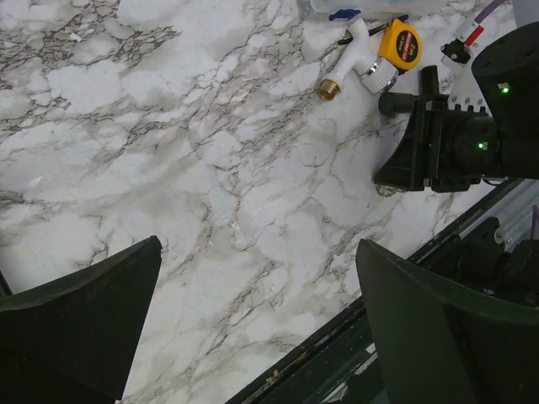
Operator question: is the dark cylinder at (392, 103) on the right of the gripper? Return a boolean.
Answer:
true
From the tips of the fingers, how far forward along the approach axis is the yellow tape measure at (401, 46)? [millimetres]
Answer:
About 344 millimetres.
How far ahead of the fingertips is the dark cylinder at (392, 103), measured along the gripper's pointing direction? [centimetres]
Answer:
The dark cylinder at (392, 103) is 28.4 centimetres ahead.
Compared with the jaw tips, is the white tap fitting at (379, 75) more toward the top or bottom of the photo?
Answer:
The white tap fitting at (379, 75) is closer to the top edge than the jaw tips.
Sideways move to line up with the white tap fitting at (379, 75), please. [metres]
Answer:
Roughly 0.135 metres right.
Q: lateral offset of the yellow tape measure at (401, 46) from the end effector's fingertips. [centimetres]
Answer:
Maybe 17.3 centimetres right.
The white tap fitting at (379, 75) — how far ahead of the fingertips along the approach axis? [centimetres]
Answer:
The white tap fitting at (379, 75) is 28.9 centimetres ahead.
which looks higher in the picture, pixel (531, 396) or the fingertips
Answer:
The fingertips are higher in the picture.
